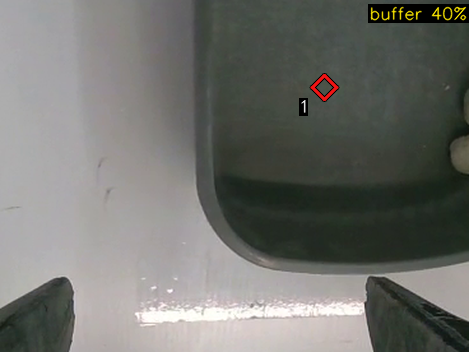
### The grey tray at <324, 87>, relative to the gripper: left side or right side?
right

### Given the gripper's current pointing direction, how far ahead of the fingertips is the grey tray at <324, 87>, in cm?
about 20.3 cm

